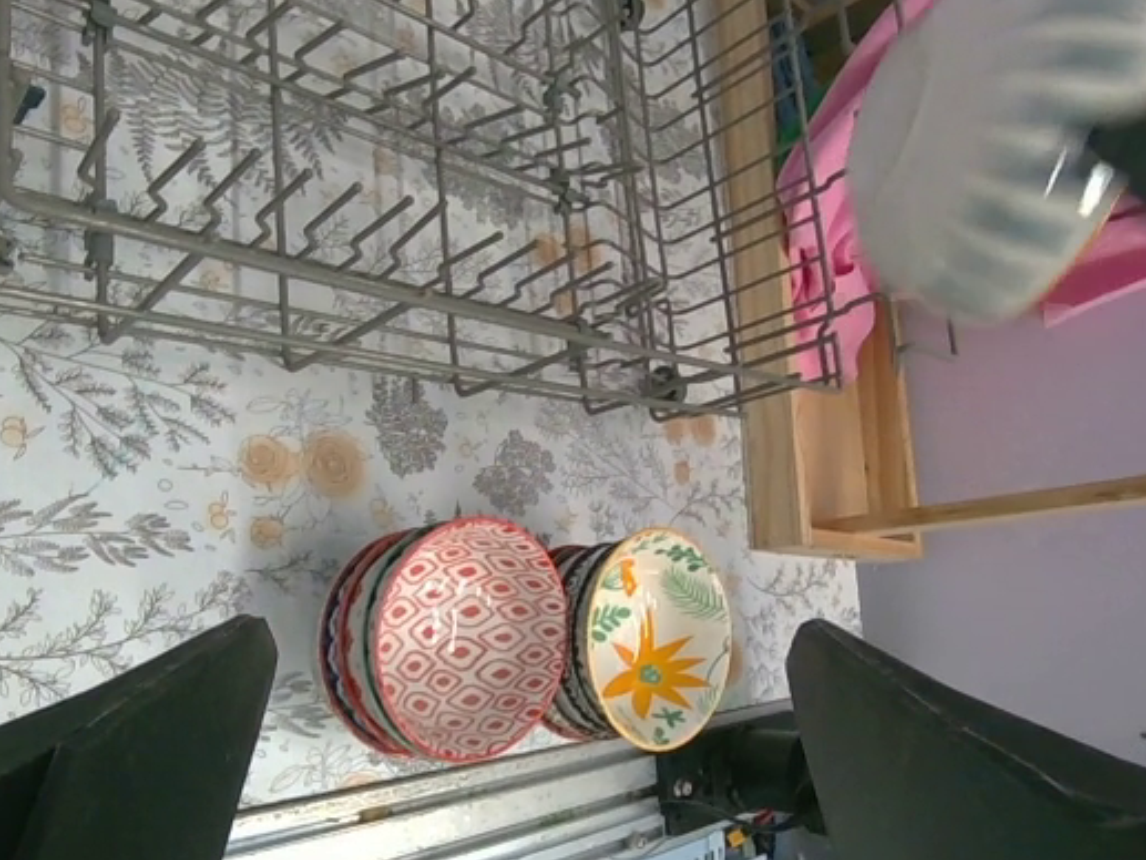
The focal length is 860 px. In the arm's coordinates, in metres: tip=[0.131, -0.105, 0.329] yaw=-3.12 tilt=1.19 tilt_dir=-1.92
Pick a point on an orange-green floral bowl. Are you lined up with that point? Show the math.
Orange-green floral bowl: pixel (659, 610)
Going straight down, the gripper lands at: (51, 652)
Error right in the picture ≈ 0.318 m
Error up in the picture ≈ 0.029 m
Picture right, in the arm's axes = (cos(yaw), sin(yaw)) = (cos(-3.12), sin(-3.12)) = (-1.000, -0.022)
Picture up, in the arm's axes = (-sin(yaw), cos(yaw)) = (0.022, -1.000)
Move = error right × picture right + error up × picture up = 0.318 × (-1.000, -0.022) + 0.029 × (0.022, -1.000) = (-0.317, -0.036) m
New position = tip + move = (0.131, -0.105) + (-0.317, -0.036) = (-0.186, -0.141) m
Distance to move = √((-0.317)² + (-0.036)²) = 0.319 m
Lined up (within 0.02 m)? 0.319 ≥ 0.02, so no
